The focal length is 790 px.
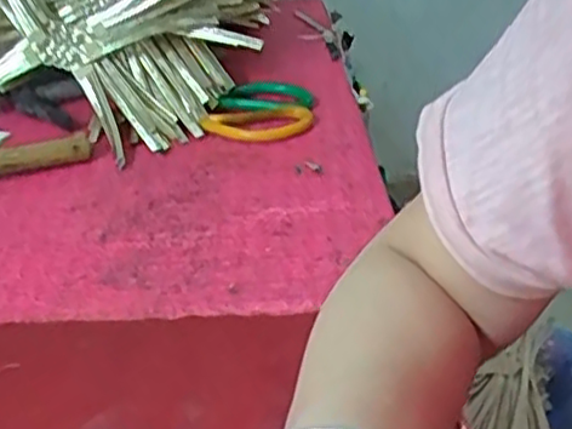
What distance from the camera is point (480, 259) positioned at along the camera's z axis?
0.31 metres

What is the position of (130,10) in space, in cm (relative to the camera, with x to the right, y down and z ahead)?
(-13.7, -18.0, 69.6)

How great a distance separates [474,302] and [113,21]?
475 millimetres

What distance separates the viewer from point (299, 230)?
0.56 meters

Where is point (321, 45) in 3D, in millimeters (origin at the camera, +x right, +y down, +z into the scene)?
(38, -179, 834)

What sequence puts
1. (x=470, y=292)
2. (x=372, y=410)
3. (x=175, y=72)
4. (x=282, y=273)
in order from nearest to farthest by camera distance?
(x=372, y=410) → (x=470, y=292) → (x=282, y=273) → (x=175, y=72)

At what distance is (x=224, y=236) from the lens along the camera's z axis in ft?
1.81

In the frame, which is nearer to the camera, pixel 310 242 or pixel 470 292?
pixel 470 292

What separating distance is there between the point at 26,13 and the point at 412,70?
1041 millimetres

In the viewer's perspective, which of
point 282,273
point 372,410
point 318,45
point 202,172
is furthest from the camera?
point 318,45

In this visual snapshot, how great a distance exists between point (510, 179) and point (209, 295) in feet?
0.84

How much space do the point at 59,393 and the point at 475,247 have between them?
0.747 feet

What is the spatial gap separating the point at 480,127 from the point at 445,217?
38mm

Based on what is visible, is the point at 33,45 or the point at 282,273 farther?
the point at 33,45

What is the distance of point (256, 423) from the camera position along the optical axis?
0.40 m

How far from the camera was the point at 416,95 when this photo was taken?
1.58 m

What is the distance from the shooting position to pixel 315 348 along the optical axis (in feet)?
1.00

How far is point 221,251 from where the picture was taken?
54.1 cm

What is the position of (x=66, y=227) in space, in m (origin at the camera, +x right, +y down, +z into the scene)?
(-0.157, 0.009, 0.566)

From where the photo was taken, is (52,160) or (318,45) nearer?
(52,160)

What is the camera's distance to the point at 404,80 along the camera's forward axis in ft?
5.15

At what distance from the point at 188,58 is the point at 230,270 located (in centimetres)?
26.5

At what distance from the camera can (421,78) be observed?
1586 mm
